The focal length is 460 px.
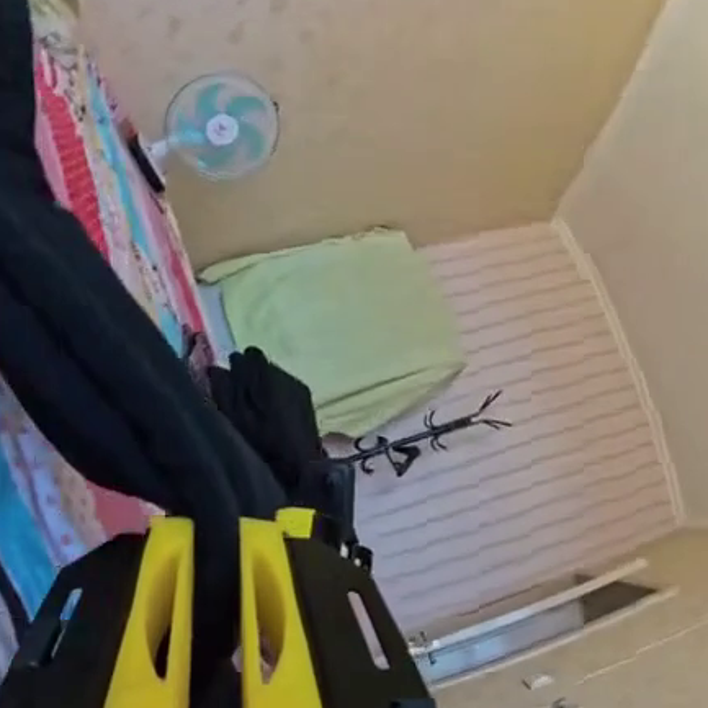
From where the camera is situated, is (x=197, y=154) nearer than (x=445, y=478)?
Yes

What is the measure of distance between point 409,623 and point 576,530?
1052mm

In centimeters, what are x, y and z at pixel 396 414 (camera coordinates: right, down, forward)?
(20.7, 28.3, 226.7)

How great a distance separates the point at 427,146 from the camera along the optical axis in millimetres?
2063

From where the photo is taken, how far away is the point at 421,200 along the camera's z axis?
2372 millimetres

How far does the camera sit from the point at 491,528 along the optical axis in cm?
223.1

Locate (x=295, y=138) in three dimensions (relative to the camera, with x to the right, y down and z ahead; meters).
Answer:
(-0.180, -0.855, 1.786)

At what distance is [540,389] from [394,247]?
106.0 centimetres

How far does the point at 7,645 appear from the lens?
6.22 inches

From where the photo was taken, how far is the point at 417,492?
224.5 cm

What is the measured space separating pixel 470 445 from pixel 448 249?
1.11 metres

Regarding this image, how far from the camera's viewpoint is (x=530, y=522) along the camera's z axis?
89.44 inches

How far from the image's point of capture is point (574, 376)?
2600 millimetres

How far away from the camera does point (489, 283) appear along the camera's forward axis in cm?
269.6

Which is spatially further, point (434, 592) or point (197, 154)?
point (434, 592)

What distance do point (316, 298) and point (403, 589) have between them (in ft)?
4.80

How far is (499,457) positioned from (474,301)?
2.775ft

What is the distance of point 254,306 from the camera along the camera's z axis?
217.0 centimetres

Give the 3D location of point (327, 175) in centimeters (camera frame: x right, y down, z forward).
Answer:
(-7.8, -77.7, 202.5)

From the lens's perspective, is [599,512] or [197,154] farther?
[599,512]

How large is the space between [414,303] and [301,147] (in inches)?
35.03
